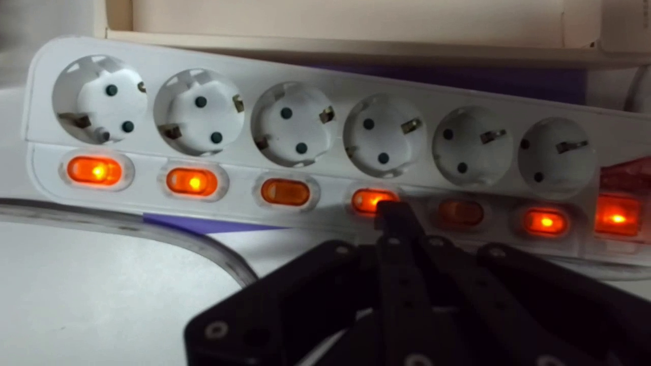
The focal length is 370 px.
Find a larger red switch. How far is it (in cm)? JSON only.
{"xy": [616, 216], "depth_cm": 18.6}
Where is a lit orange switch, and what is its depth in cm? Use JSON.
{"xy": [367, 200], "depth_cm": 17.4}
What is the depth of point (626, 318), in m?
0.092
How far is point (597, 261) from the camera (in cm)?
18.6
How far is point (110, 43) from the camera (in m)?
0.162
